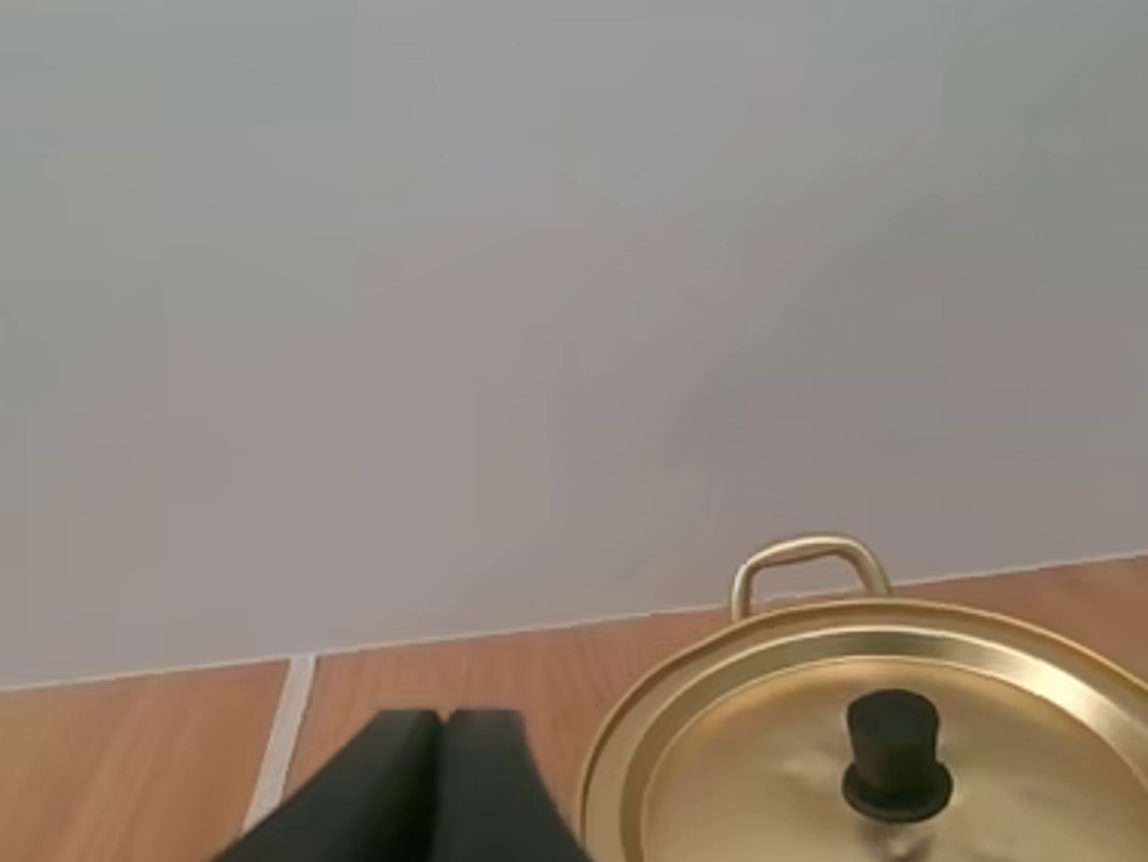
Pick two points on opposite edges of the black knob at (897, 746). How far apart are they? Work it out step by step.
Physical span ≈ 3.3 cm
Edges: (897, 690), (897, 821)
Span in the image = 821 - 690 = 131 px
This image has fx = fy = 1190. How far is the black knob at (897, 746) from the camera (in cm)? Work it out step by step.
Depth = focal length × physical span / span in the image = 1190 × 3.3 / 131 = 30.0 cm
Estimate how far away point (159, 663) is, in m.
0.537
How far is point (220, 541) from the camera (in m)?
0.508
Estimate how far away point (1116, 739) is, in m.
0.325
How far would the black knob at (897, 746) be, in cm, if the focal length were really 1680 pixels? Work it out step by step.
Depth = focal length × physical span / span in the image = 1680 × 3.3 / 131 = 42.3 cm
